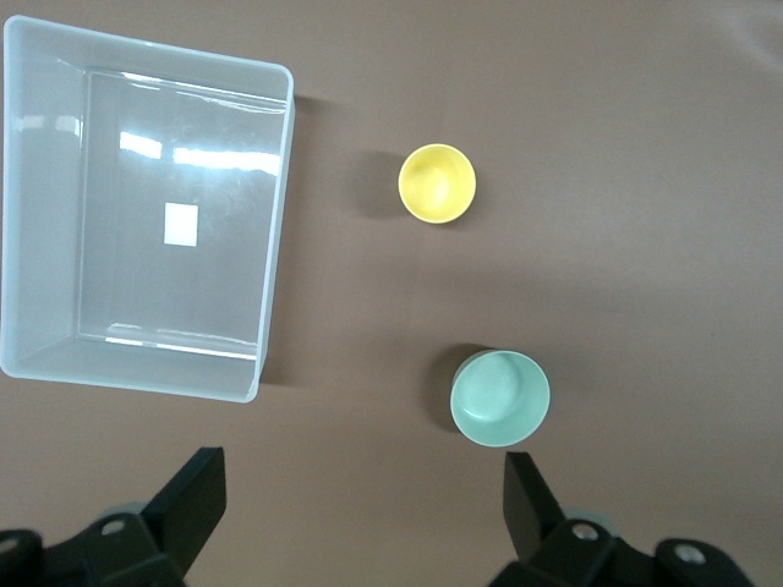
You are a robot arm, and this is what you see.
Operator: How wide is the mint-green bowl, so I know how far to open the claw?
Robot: 4.6 inches.
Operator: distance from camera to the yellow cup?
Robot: 21.1 inches.
